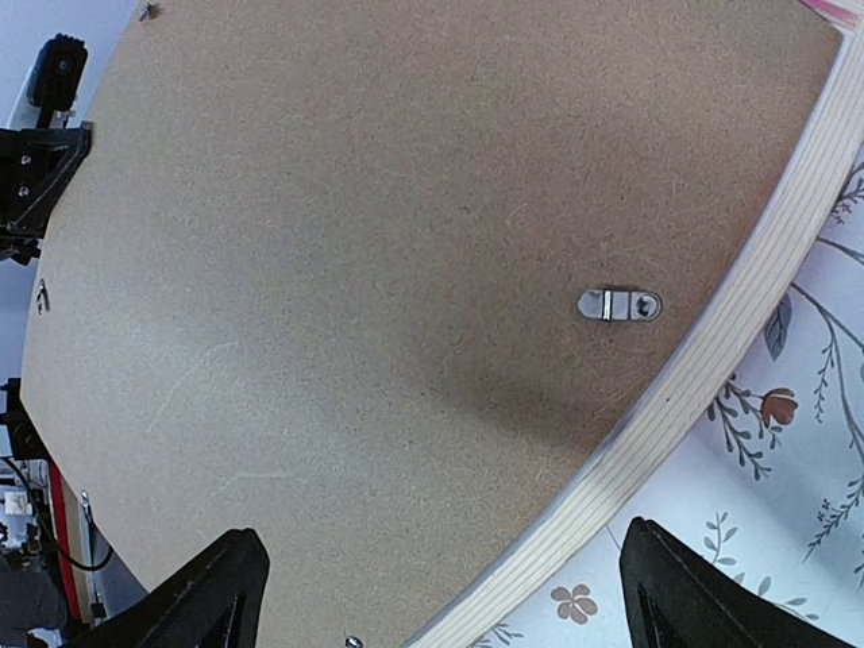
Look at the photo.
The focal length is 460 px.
How far must the end effector move forward until its tips are level with the metal turn clip at (x=608, y=304)?
a: 5 cm b: 2 cm c: 1 cm
Answer: a
Distance and direction, both horizontal and vertical, from the gripper's aim to the metal turn clip at (x=608, y=304)?
a: 5 cm to the left and 4 cm up b: 5 cm to the left and 4 cm down c: 5 cm to the right and 4 cm up d: 5 cm to the right and 4 cm down
Answer: c
